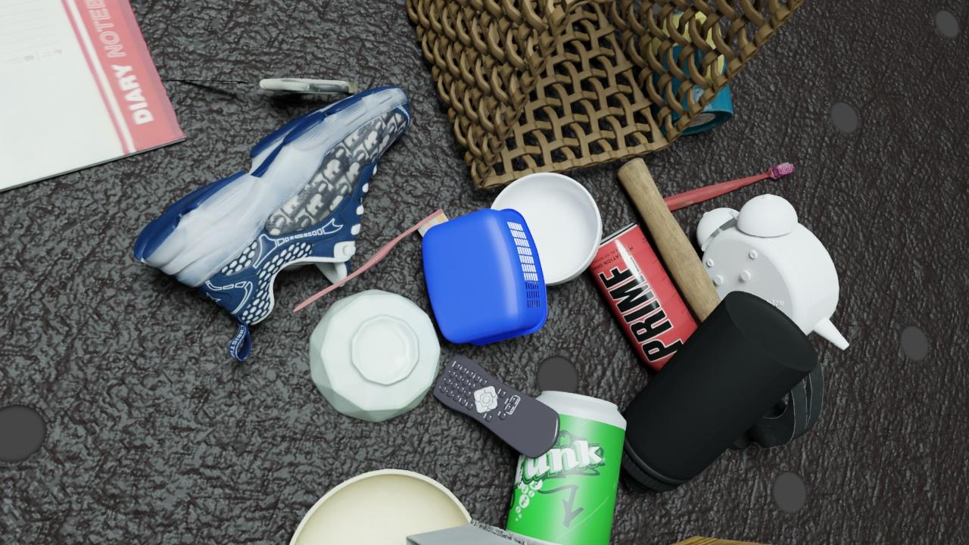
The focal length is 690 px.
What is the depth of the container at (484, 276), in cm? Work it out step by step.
Opposite edges: (468, 213), (499, 341)
Real span across the view ≈ 11.5 cm
Span in the image = √((499 - 468)² + (341 - 213)²) = 132 px
Distance = focal length × real span / span in the image = 690 × 11.5 / 132 = 60.1 cm
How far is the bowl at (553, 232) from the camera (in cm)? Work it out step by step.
Opposite edges: (518, 178), (584, 271)
Real span across the view ≈ 10.6 cm
Span in the image = √((584 - 518)² + (271 - 178)²) = 114 px
Distance = focal length × real span / span in the image = 690 × 10.6 / 114 = 64.2 cm
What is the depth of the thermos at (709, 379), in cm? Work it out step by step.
Opposite edges: (622, 467), (790, 319)
Real span across the view ≈ 19.6 cm
Span in the image = √((790 - 622)² + (467 - 319)²) = 224 px
Distance = focal length × real span / span in the image = 690 × 19.6 / 224 = 60.4 cm
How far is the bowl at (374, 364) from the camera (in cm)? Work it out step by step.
Opposite edges: (374, 289), (374, 422)
Real span across the view ≈ 11.3 cm
Span in the image = 422 - 289 = 133 px
Distance = focal length × real span / span in the image = 690 × 11.3 / 133 = 58.6 cm
